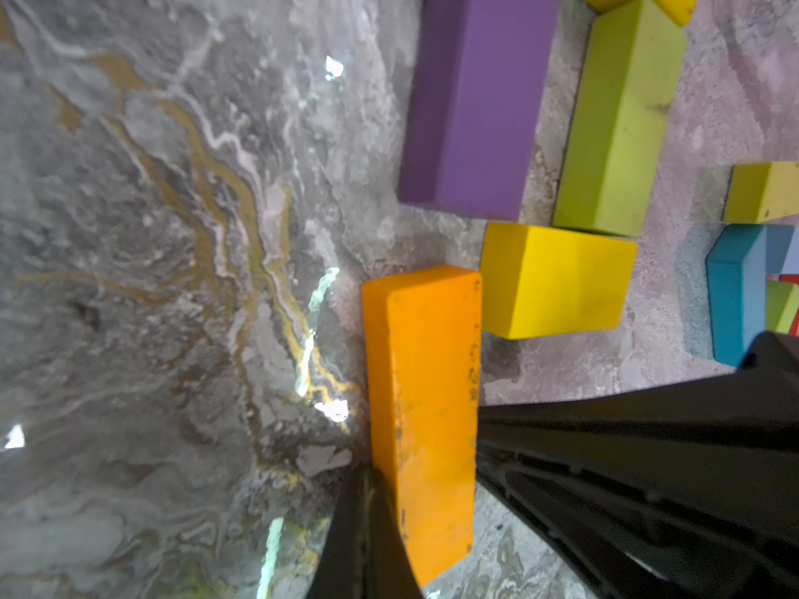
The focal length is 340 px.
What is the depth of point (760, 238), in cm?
17.8
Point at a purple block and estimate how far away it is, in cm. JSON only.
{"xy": [473, 103], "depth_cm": 7.1}
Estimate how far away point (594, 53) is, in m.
0.104
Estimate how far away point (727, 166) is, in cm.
17.6
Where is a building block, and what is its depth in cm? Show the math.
Position in the image: (558, 280)
Opposite edges: (549, 335), (562, 229)
Size in pixels = sqrt((562 - 549)**2 + (335 - 229)**2) = 107 px
Physical size ~ 3.0 cm
Distance = focal length * physical size / size in pixels = 340 * 3.0 / 107 = 9.5 cm
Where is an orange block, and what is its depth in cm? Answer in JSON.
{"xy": [423, 405], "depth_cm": 8.4}
